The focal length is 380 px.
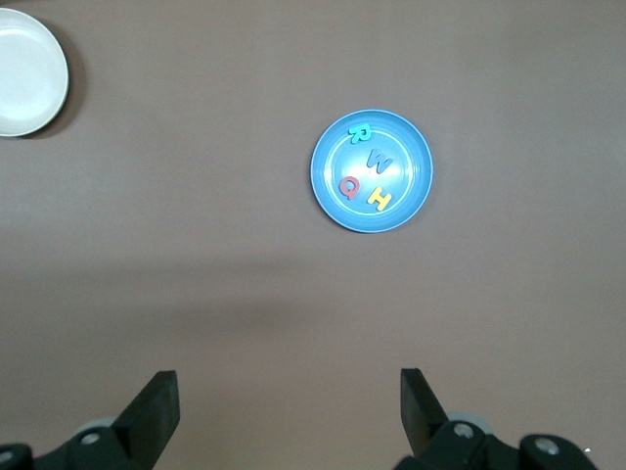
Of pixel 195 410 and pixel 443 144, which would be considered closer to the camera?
pixel 443 144

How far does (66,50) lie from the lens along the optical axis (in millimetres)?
621

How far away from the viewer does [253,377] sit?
66.4 cm

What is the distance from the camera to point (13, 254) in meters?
0.650

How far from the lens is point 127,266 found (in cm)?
65.0

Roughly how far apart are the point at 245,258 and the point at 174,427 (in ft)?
1.672

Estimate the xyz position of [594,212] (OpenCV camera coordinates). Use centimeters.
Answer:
(47.4, -4.0, 63.7)

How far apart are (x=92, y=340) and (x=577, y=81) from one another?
0.936 m

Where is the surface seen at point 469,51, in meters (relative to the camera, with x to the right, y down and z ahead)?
(0.253, -0.304, 0.617)

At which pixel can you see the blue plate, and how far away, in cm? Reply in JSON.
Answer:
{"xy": [409, 191], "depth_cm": 62.6}

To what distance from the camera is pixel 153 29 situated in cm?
61.7

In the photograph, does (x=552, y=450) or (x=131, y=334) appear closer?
(x=552, y=450)

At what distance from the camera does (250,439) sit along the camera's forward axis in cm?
67.4

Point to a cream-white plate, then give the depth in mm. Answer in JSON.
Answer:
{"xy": [20, 72], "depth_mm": 620}

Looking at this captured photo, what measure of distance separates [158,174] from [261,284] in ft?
0.833

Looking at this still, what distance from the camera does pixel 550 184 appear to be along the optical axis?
633 millimetres

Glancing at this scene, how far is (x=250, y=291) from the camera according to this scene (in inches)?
25.66

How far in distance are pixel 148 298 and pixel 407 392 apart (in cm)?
61.1
